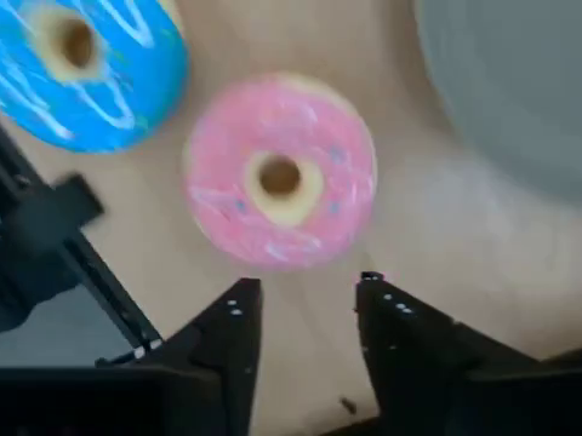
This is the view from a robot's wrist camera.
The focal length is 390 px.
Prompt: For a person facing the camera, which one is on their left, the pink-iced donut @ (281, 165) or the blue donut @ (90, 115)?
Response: The pink-iced donut.

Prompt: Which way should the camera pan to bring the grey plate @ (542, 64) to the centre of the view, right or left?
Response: Right.

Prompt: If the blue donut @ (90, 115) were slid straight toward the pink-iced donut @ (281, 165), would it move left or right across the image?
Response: Right.

